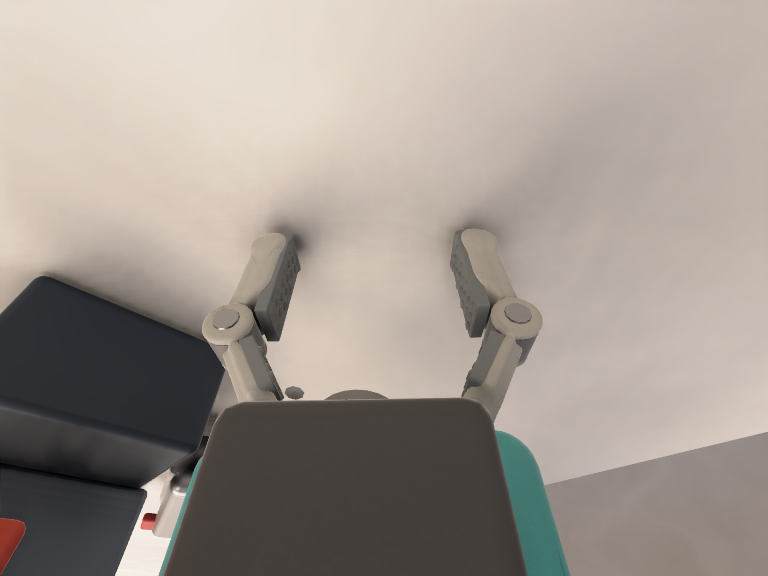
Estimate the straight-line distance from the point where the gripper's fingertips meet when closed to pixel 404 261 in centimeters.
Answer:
1.9

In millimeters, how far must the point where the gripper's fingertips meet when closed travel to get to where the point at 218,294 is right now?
72

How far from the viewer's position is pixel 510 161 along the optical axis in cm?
10.7

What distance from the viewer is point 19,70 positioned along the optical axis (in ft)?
0.291

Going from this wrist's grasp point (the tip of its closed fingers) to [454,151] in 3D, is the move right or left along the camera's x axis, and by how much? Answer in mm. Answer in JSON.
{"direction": "right", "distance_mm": 24}

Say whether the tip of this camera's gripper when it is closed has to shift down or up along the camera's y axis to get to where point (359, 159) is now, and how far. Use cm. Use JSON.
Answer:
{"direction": "up", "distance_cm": 2.9}

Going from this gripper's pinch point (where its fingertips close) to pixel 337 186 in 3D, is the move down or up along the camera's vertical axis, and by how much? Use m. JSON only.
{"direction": "up", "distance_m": 0.023}

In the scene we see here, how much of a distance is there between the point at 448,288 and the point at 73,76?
0.131m

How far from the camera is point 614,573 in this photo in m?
2.240

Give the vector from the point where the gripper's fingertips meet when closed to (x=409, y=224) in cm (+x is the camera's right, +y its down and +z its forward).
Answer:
(1.2, -1.3, 0.4)

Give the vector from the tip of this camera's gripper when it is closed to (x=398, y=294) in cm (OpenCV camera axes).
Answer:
(0.9, 1.2, 2.9)

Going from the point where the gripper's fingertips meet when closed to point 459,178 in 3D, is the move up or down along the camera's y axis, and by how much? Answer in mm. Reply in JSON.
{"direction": "up", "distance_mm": 25}

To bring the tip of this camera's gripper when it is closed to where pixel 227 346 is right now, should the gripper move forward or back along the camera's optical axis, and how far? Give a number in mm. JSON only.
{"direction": "back", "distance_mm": 30}

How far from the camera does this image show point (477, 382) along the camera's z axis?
0.080 metres

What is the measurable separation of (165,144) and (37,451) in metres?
0.132

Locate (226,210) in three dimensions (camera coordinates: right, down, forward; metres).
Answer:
(-0.053, -0.026, 0.119)

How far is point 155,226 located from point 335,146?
7.1 centimetres

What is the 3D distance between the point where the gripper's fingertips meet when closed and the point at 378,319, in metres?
0.047

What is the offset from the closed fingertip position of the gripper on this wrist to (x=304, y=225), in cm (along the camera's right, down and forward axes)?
(-2.4, -1.2, 0.4)

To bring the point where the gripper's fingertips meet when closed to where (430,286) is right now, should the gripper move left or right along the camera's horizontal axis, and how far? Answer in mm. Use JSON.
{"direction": "right", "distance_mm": 22}
